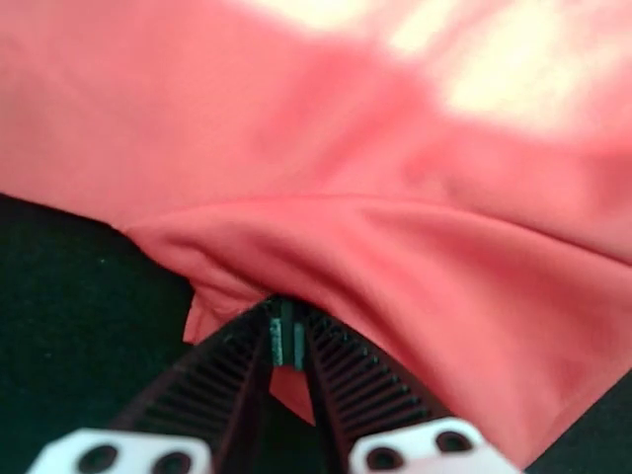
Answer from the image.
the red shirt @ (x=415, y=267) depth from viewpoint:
12.6 cm
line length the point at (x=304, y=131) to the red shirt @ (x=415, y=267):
4.9 cm
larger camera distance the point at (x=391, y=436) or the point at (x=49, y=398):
The point at (x=49, y=398)
